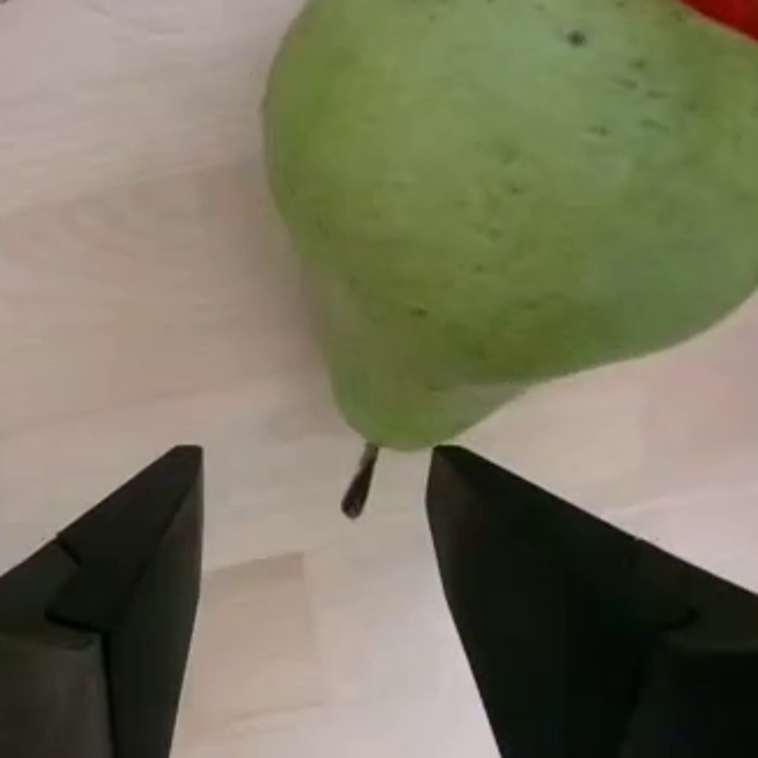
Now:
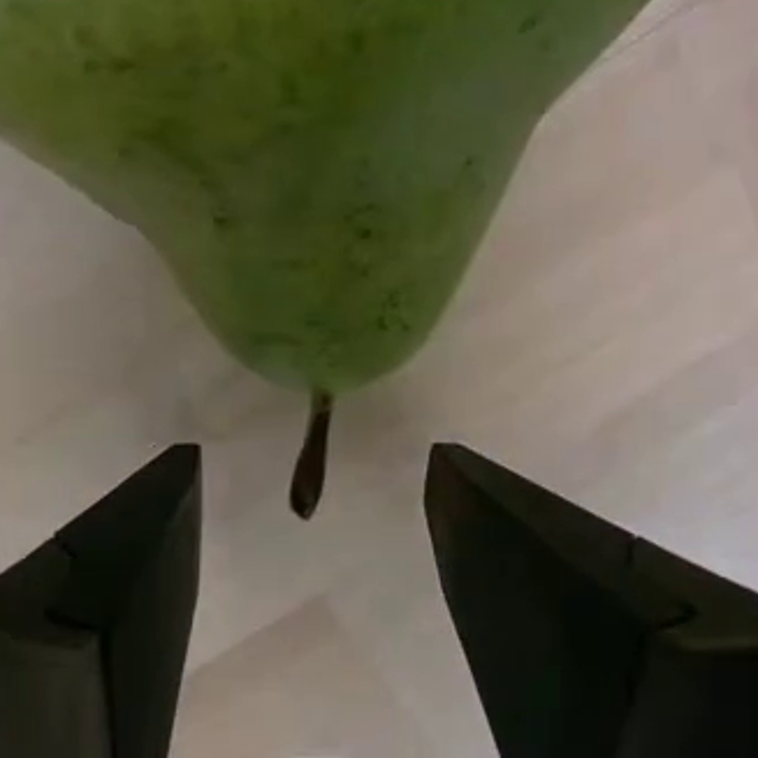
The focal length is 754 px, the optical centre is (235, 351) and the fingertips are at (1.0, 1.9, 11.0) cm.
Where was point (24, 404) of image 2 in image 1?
[163, 381]
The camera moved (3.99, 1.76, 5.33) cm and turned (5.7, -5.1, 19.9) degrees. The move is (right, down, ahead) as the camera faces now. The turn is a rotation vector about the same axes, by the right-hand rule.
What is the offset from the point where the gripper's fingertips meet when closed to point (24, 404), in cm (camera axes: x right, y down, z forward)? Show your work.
In image 1: (163, 381)
Lens distortion: small
Corrected for the turn = (163, 381) rotated by (-5.7, 5.1, -19.9) degrees = (256, 466)
Parallax in x = 256 - 24 = 232 px
Pixels from centre = 256 - 235 = 21 px
Depth = (focal length · move right - pixels from centre · move ahead) / parallax = (754 · 3.99 - 21 · 5.33) / 232 = (3008.46 - 111.93) / 232 = 2896.53 / 232 = 12.5 cm
Right of the camera = (x - centre x) · depth / focal length = (24 - 235) · 12.5 / 754 = -3.5 cm
Down from the camera = (y - centre y) · depth / focal length = (404 - 351) · 12.5 / 754 = 0.9 cm
Offset = (right, down, depth) - fingertips = (-3.5, 0.9, 12.5) - (1.0, 1.9, 11.0) = (-4.5, -1.0, 1.5) cm
Between the fingers? no
